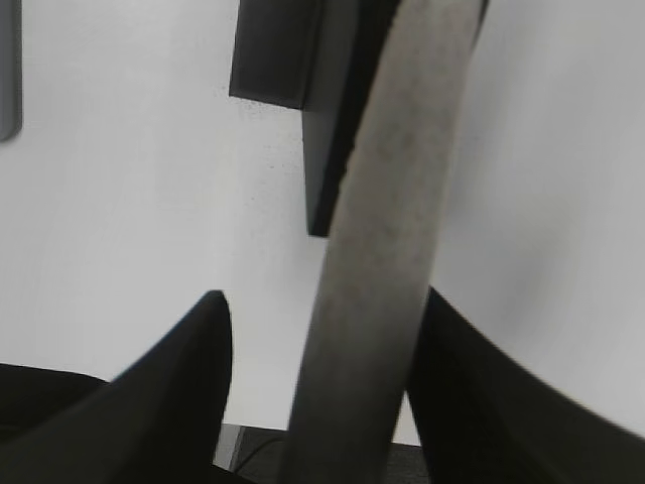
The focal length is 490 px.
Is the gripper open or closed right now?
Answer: The gripper's fingers are partly open, with a gap between them.
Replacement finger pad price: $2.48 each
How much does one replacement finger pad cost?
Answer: One replacement finger pad costs $2.48.
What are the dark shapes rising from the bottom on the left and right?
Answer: the gripper's fingers
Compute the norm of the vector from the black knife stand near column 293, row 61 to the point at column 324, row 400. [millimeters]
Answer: 148
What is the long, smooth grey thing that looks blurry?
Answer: a long grey bar or handle
